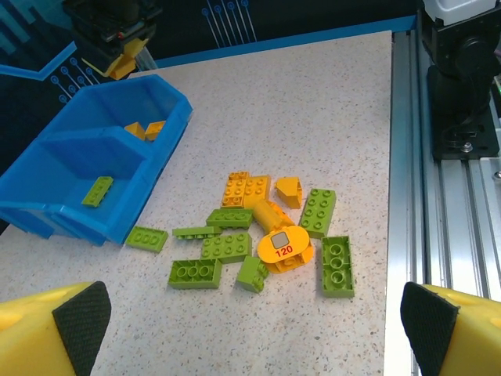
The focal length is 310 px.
Input: Which way should the gripper move sideways to get away from the green brick at [189, 273], left or right?
[A] left [B] right
Output: [B]
Input: Is the small green lego at [230, 248] positioned left of the gripper?
[A] Yes [B] No
Output: [A]
